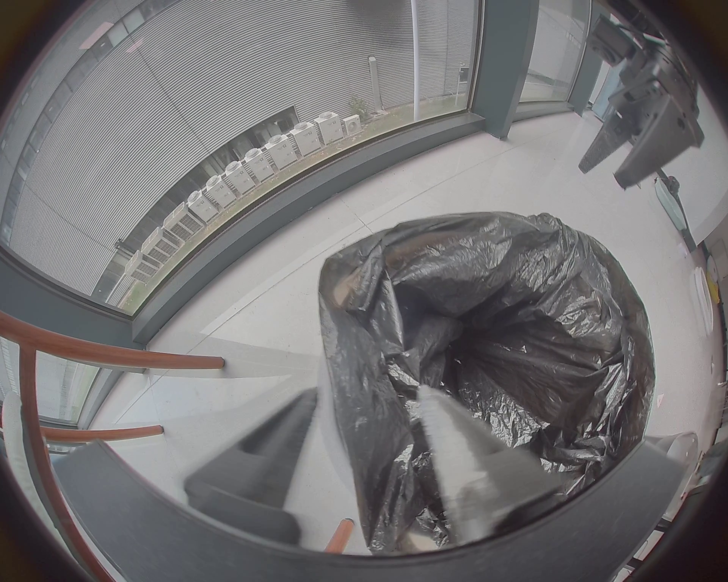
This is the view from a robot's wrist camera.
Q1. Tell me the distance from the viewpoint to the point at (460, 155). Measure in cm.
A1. About 50.2 cm

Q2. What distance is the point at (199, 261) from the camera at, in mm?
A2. About 419 mm

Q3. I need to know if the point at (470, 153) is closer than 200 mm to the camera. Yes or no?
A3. No

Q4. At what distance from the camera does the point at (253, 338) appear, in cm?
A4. About 38.2 cm

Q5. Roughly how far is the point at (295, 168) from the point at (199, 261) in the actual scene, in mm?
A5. About 353 mm

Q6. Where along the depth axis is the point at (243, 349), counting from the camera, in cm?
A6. About 37.6 cm

